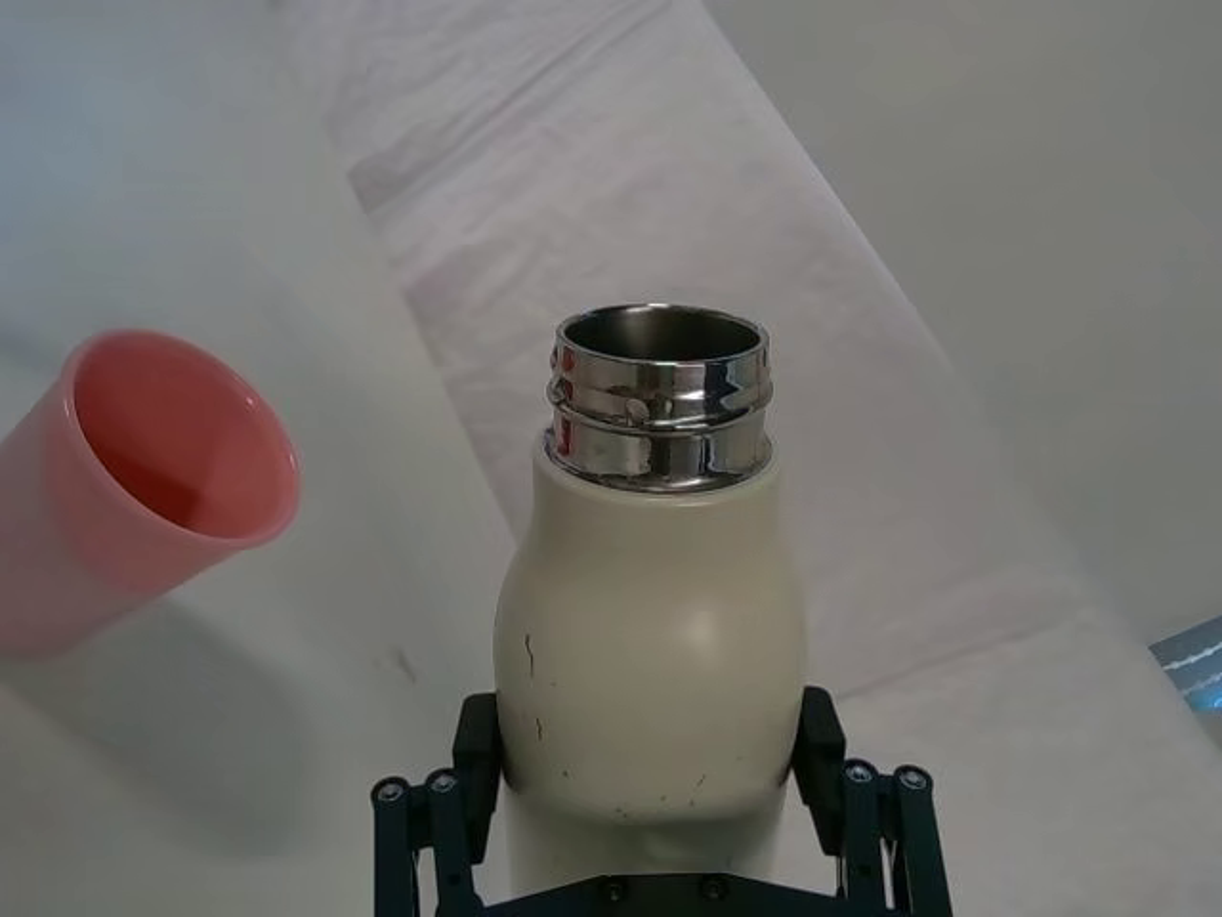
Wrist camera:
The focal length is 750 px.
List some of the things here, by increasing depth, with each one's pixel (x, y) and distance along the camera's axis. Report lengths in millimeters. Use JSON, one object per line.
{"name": "pink plastic cup", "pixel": [147, 463], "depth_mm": 230}
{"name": "white cloth", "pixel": [520, 167], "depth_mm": 625}

